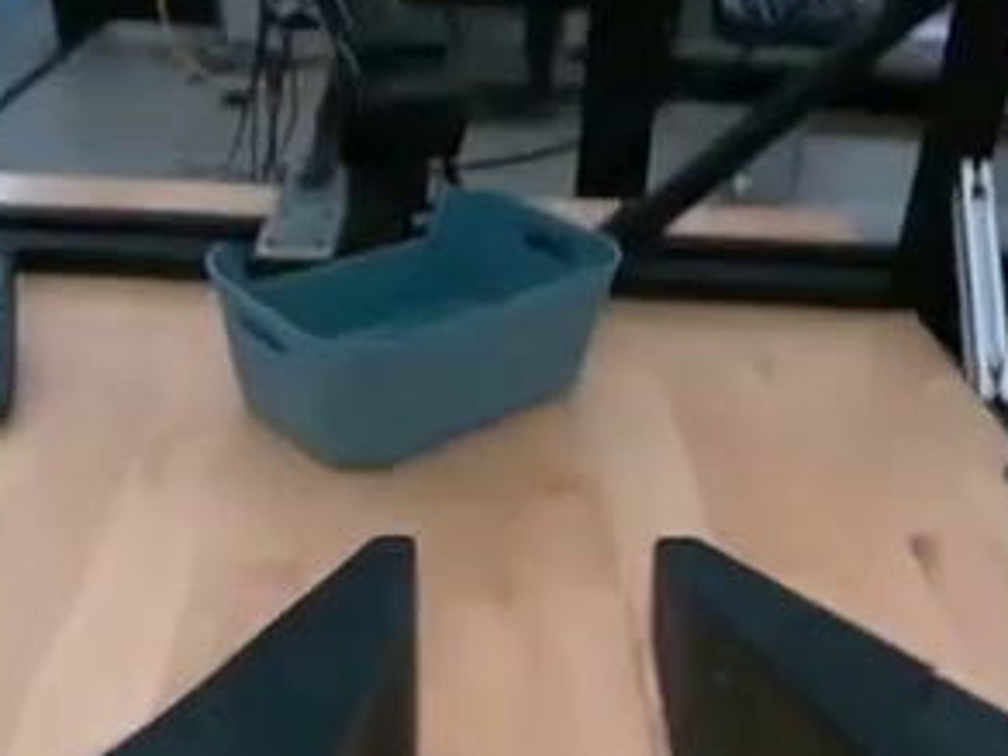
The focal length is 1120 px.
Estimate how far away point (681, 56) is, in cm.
110.6
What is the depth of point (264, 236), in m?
0.71
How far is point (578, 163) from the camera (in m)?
1.19
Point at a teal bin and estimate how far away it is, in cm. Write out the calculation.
Pixel: (415, 340)
Edges: (234, 371), (608, 285)
Size in pixels = sqrt((608 - 234)**2 + (371 - 285)**2) = 384 px
Real size ~ 20.1 cm
Distance from the camera = focal length * real size / size in pixels = 1120 * 20.1 / 384 = 58.6 cm
